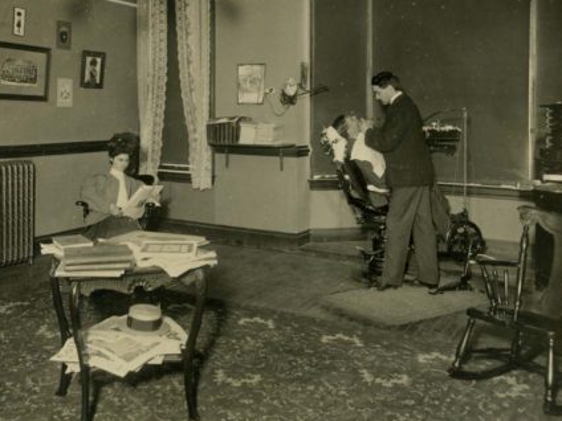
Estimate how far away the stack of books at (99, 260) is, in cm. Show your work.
Endpoints: (59, 260), (134, 260)
Actual span ~ 36.7 cm
Span in pixels = 134 - 59 = 75 px
Focal length ~ 610 px
Distance from the camera = focal length * actual span / span in pixels = 610 * 36.7 / 75 = 298.5 cm
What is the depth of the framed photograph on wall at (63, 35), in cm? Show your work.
Endpoints: (63, 20), (63, 49)
Actual span ~ 31.6 cm
Span in pixels = 49 - 20 = 29 px
Distance from the camera = focal length * actual span / span in pixels = 610 * 31.6 / 29 = 664.7 cm
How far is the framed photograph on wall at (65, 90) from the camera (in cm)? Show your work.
Endpoints: (65, 77), (64, 107)
Actual span ~ 33.1 cm
Span in pixels = sqrt((65 - 64)**2 + (107 - 77)**2) = 30 px
Distance from the camera = focal length * actual span / span in pixels = 610 * 33.1 / 30 = 673.0 cm
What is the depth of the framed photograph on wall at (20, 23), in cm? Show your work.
Endpoints: (20, 7), (18, 36)
Actual span ~ 29.4 cm
Span in pixels = sqrt((20 - 18)**2 + (36 - 7)**2) = 29 px
Distance from the camera = focal length * actual span / span in pixels = 610 * 29.4 / 29 = 618.4 cm
